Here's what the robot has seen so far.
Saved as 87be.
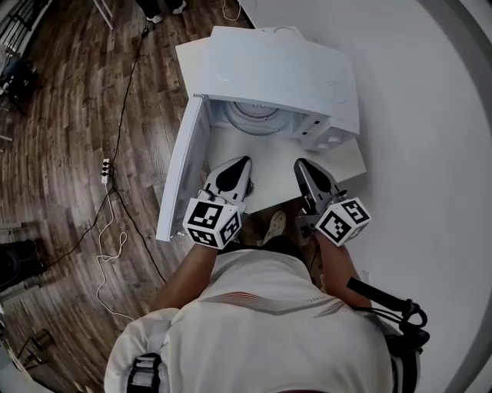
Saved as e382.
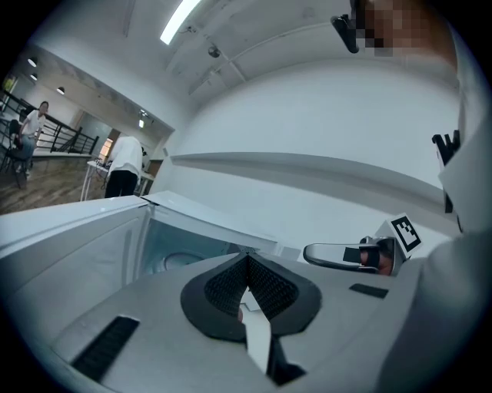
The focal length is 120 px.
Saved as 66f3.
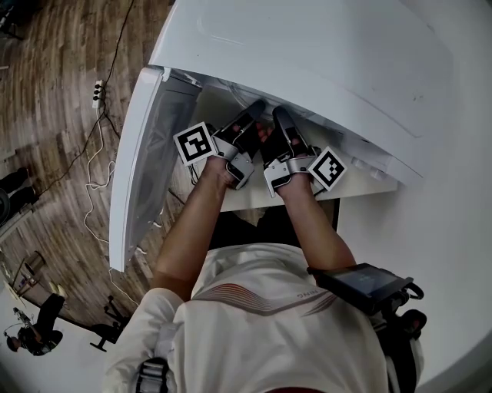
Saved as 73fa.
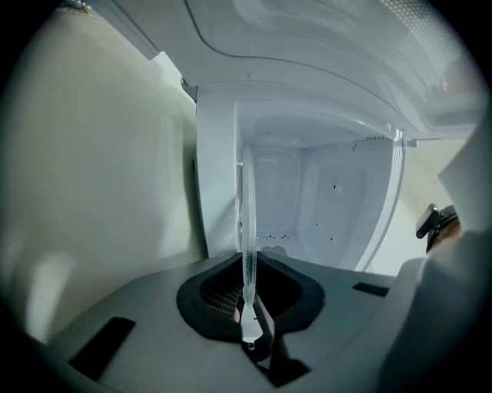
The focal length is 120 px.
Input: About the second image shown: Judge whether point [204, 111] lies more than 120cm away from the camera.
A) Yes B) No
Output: A
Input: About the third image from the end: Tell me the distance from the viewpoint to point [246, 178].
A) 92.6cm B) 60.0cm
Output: A
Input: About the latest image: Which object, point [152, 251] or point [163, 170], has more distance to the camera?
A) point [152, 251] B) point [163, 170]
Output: B
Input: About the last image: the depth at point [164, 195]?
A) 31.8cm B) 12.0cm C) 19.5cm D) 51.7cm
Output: B
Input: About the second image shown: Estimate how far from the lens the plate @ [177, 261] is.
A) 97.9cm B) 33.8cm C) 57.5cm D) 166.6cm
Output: B
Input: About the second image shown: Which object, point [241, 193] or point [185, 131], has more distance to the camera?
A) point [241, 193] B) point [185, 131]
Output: B
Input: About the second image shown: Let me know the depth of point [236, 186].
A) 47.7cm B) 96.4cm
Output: B
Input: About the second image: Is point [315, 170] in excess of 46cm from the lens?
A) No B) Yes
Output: B
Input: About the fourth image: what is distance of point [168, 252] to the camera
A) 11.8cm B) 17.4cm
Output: A
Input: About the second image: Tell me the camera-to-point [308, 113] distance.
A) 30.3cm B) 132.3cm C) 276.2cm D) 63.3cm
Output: D
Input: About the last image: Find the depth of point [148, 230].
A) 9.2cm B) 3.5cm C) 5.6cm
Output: A
